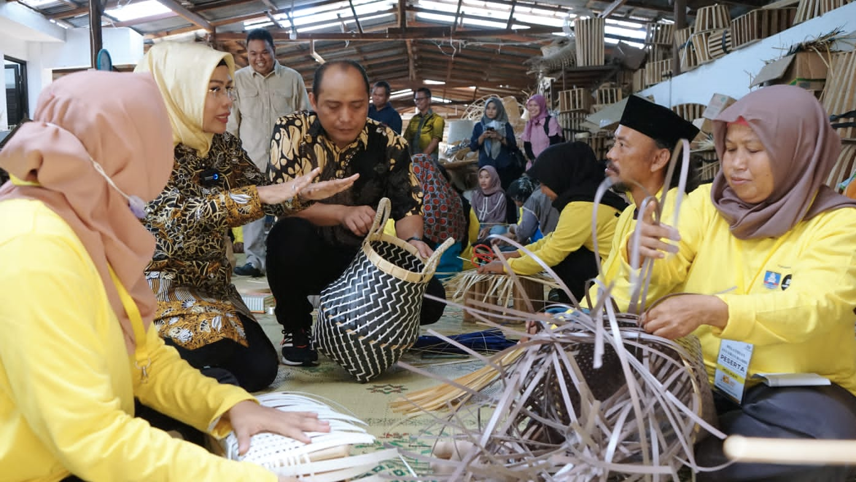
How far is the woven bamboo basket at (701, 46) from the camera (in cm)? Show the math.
Endpoints: (700, 32), (702, 64)
Actual span ≈ 26.3 cm
Apparent span = sqrt((702 - 700)^2 + (64 - 32)^2) = 32 px
Focal length ≈ 740 px
Distance = focal length * actual span / apparent span = 740 * 26.3 / 32 = 608.2 cm
